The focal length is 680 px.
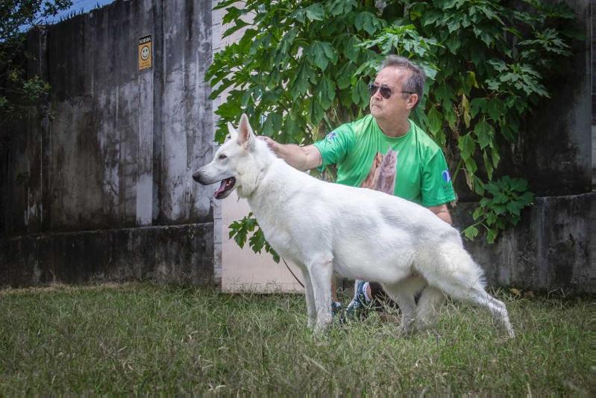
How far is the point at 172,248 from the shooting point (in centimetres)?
791

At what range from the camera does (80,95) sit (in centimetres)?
966

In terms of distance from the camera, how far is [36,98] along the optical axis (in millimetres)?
9992

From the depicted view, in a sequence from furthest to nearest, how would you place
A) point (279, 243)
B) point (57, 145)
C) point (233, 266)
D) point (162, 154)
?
point (57, 145) > point (162, 154) > point (233, 266) > point (279, 243)

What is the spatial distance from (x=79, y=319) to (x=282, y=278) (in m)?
2.51

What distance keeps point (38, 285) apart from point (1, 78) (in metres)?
3.29

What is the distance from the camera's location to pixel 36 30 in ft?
34.3

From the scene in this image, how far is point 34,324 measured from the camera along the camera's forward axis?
13.6 ft

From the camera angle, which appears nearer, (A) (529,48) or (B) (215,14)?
(A) (529,48)

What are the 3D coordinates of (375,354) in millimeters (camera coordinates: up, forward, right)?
(-618, 2699, 309)

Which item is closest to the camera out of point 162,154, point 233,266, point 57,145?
point 233,266

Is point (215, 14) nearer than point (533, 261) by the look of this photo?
No

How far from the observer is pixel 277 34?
4797 mm

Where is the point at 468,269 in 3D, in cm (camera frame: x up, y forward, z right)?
(-33, 323, 82)

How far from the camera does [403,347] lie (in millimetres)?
2766

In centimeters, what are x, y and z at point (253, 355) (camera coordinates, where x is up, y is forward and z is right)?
(-61, 267, -17)

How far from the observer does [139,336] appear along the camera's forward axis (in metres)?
3.29

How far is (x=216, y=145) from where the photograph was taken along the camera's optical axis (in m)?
7.23

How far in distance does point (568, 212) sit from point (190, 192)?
4239 millimetres

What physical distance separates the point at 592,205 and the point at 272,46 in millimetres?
2656

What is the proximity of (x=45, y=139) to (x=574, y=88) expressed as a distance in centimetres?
771

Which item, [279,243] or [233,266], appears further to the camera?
[233,266]

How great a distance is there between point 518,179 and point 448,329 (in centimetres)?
265
